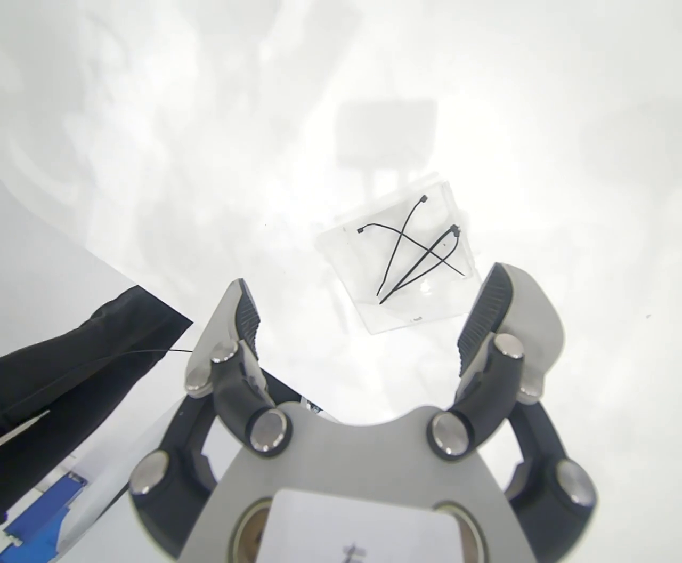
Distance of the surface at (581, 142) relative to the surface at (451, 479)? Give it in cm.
19.0 cm
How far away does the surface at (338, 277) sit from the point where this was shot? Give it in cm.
22.7 cm
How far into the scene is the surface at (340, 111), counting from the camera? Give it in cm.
16.6 cm
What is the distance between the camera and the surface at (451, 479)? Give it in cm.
4.9 cm
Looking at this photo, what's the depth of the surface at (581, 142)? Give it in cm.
14.4 cm
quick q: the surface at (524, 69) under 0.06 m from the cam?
no
